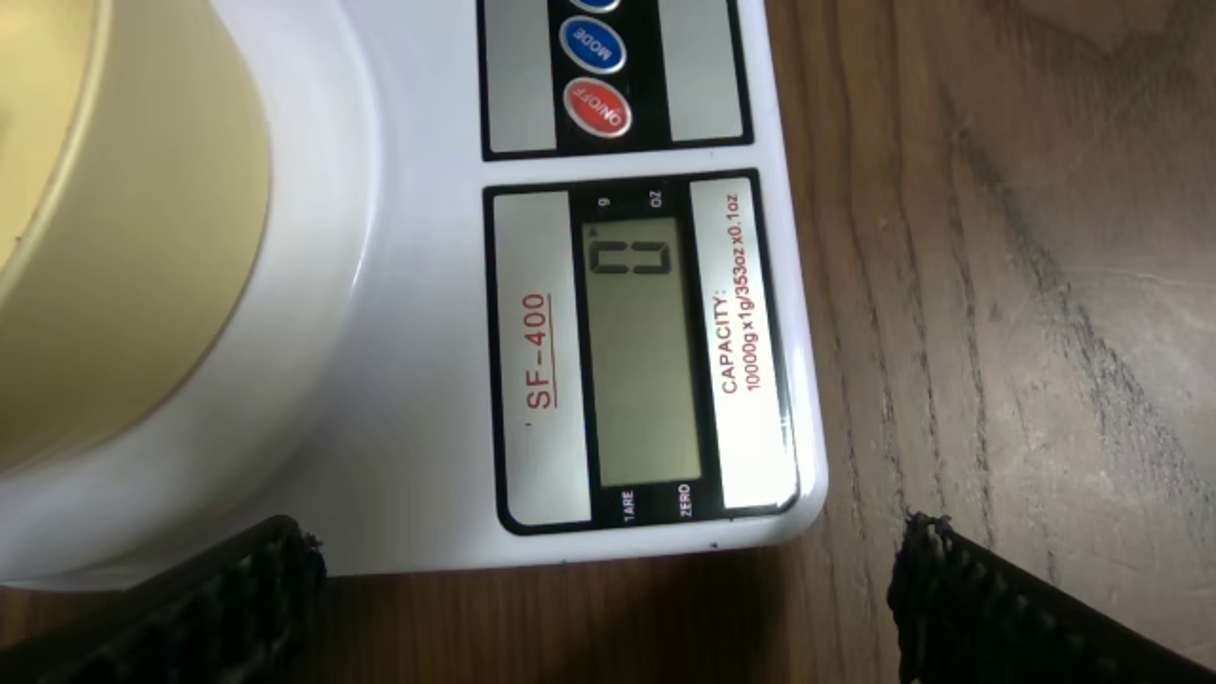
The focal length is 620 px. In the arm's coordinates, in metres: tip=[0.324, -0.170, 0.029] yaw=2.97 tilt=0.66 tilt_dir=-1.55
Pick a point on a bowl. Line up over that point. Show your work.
Bowl: at (95, 228)
Where the gripper would land: (621, 544)
Offset right in the image ≈ -0.056 m
Offset up in the image ≈ 0.042 m
Image right, in the arm's axes = (cos(yaw), sin(yaw)) = (cos(2.97), sin(2.97)) = (-0.985, 0.171)
Image up, in the arm's axes = (-sin(yaw), cos(yaw)) = (-0.171, -0.985)
Move = offset right · image right + offset up · image up = -0.056 · (-0.985, 0.171) + 0.042 · (-0.171, -0.985) = (0.048, -0.051) m
Target = tip + move = (0.324, -0.170) + (0.048, -0.051) = (0.372, -0.221) m
Distance to move = √(0.048² + (-0.051)²) = 0.070 m
Lined up already (within 0.02 m)? 0.070 ≥ 0.02, so no
